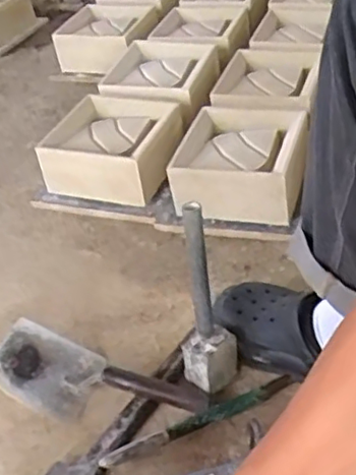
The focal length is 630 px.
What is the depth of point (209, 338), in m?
0.714
